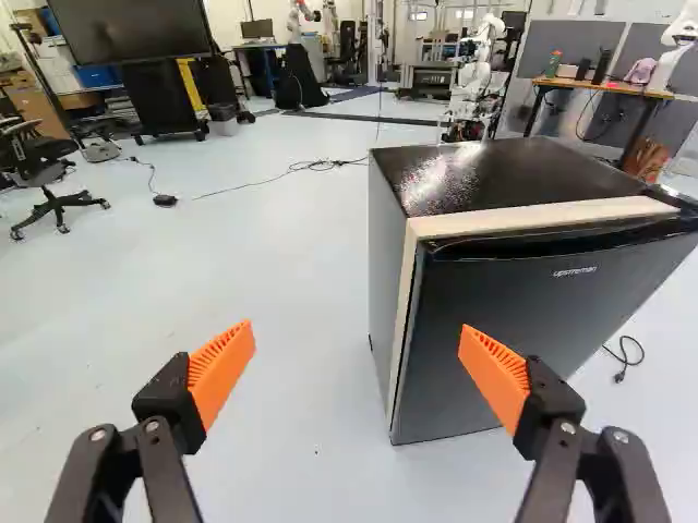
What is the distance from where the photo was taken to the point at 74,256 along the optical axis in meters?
1.663

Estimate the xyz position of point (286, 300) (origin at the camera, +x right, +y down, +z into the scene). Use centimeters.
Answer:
(-37.1, 14.2, 132.1)

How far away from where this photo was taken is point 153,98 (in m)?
3.188

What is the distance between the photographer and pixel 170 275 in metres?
1.493

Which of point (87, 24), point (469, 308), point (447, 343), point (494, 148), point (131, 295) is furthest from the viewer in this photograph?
point (87, 24)

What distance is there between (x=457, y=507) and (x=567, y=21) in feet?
11.784

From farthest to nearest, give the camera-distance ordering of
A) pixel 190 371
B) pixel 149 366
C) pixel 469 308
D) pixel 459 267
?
pixel 149 366 > pixel 469 308 > pixel 459 267 > pixel 190 371

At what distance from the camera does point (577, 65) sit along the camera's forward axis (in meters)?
2.283

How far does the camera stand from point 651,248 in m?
0.375

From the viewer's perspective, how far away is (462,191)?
455 millimetres

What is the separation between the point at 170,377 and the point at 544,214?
1.545 ft

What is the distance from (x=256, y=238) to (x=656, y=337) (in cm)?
217.6

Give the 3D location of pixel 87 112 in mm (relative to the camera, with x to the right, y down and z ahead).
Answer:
(-4320, -2542, 3974)

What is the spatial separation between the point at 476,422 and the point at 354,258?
3.365 feet

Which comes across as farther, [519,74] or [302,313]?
[519,74]

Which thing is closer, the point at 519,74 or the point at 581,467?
the point at 581,467

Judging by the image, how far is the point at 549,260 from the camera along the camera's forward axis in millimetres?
360

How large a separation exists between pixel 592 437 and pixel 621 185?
0.560m

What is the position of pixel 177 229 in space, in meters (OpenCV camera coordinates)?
(-1.318, -0.310, 1.875)

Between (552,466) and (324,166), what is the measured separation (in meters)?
2.959

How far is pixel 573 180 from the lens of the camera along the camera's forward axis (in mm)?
477

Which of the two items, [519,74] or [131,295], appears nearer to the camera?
[131,295]

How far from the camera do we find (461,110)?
2.579m
